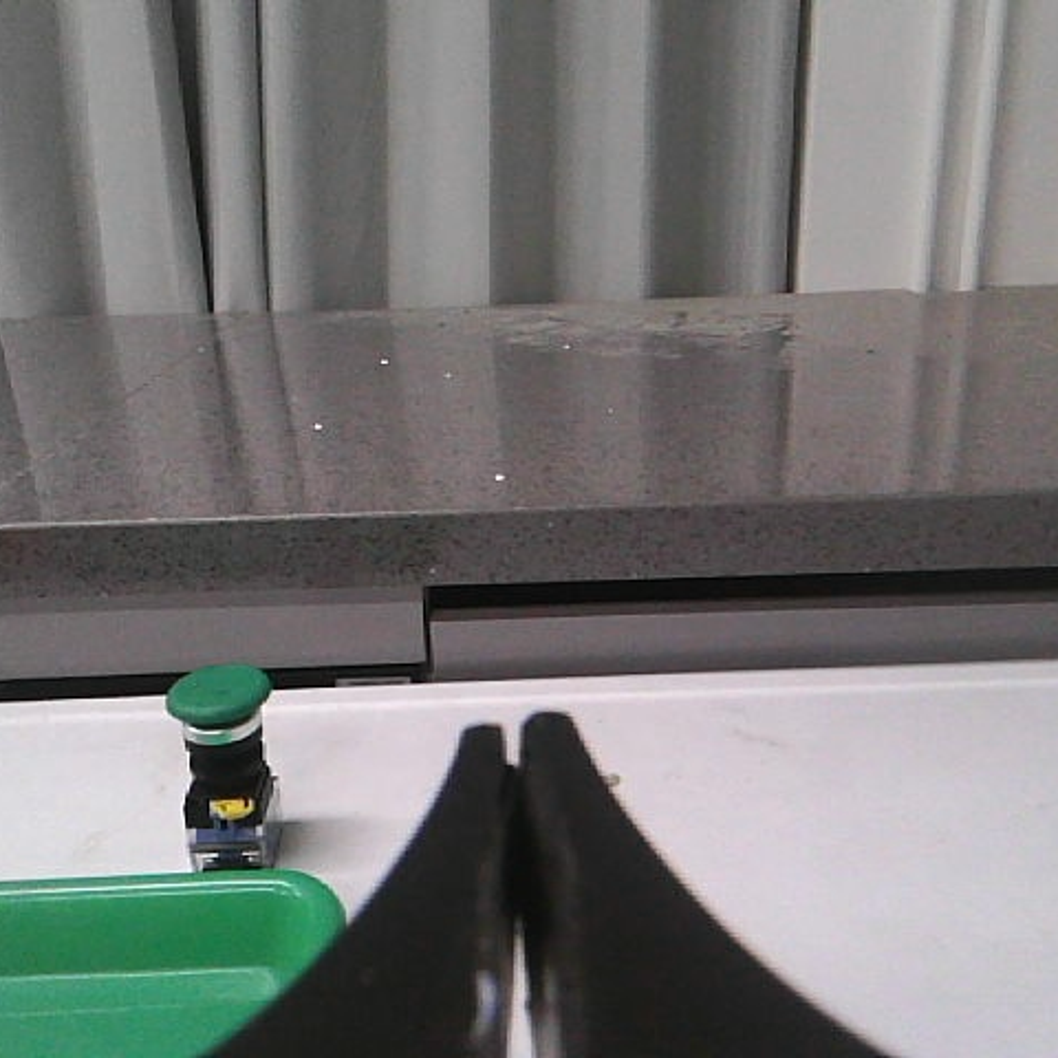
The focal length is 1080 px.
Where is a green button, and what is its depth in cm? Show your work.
Pixel: (217, 695)
Opposite edges: (168, 696), (265, 696)
Span in the image = 265 − 168 = 97 px
Actual span ≈ 3.7 cm
Depth = focal length × actual span ÷ span in the image = 1080 × 3.7 ÷ 97 = 41.2 cm
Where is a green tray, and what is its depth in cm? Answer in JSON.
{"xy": [139, 964], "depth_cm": 38.1}
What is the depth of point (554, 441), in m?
0.64
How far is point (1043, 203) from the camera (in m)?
1.07
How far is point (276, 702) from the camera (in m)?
0.56
